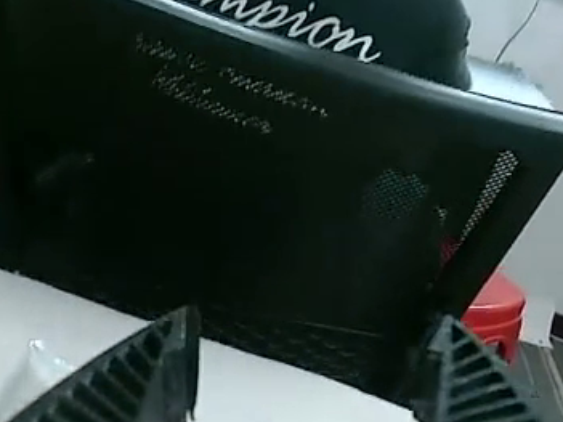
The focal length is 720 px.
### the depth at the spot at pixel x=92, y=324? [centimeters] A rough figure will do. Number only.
44

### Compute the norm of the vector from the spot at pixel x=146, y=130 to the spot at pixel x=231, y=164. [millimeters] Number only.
74

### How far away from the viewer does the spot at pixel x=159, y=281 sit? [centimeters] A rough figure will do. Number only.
65

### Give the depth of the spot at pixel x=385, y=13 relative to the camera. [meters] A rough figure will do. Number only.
0.72

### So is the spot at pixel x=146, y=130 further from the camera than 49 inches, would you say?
nope

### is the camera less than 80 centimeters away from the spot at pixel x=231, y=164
yep

